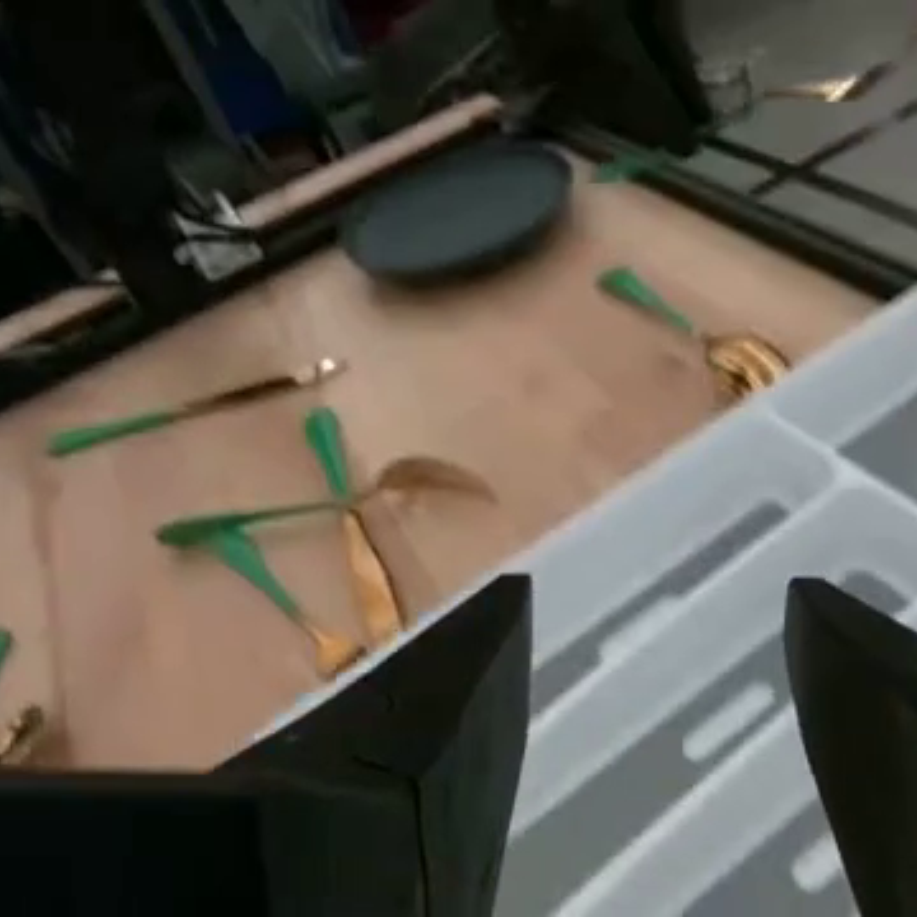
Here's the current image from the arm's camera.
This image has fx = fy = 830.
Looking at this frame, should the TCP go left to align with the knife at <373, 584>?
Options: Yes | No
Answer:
Yes
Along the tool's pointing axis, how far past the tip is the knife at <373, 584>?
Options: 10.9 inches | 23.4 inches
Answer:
10.9 inches
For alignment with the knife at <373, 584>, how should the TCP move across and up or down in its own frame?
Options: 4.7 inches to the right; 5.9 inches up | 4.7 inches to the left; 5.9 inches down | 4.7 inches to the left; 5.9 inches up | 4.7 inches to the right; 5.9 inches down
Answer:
4.7 inches to the left; 5.9 inches down
